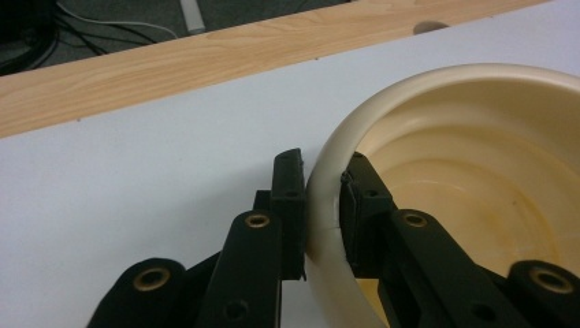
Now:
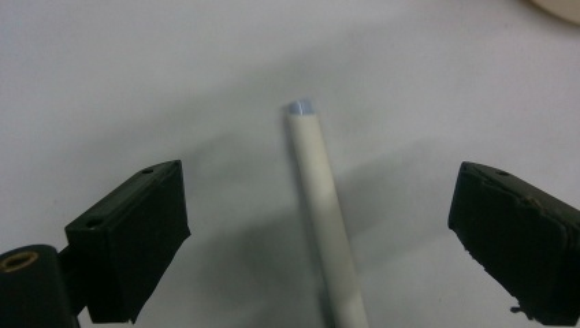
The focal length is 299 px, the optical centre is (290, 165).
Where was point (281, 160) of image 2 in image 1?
out of view
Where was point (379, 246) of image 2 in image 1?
out of view
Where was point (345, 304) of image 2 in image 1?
out of view
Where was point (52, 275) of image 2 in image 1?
on the gripper
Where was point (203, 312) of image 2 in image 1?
out of view
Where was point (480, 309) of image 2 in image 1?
out of view
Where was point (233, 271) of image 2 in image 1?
out of view
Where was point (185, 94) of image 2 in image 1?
out of view
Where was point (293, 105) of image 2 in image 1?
out of view
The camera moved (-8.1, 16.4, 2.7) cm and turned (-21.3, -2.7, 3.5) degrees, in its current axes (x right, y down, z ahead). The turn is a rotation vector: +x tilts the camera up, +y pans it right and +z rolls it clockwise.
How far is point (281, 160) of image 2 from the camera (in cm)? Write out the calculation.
In image 1: out of view, so can't triangulate
Depth by eye: about 13.5 cm
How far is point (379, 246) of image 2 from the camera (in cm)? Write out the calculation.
In image 1: out of view, so can't triangulate
Depth by eye: about 12.7 cm
